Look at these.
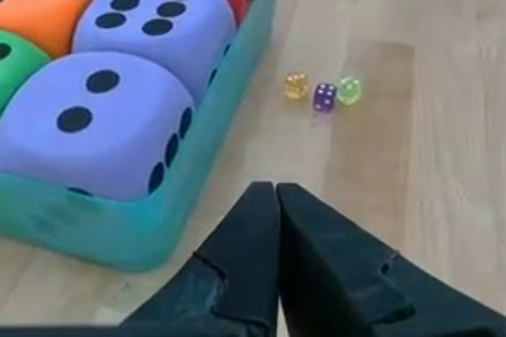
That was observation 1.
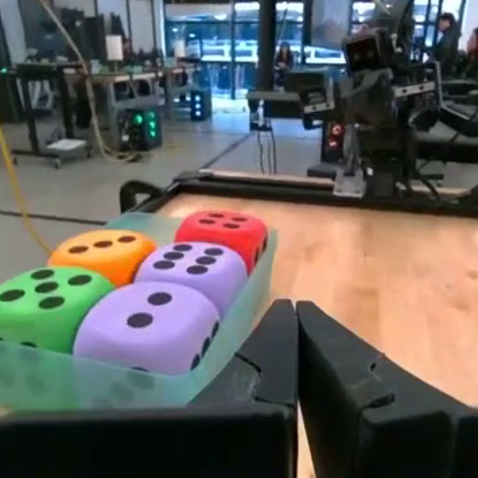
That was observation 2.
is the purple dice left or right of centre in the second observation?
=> left
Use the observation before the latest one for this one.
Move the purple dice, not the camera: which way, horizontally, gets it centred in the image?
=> right
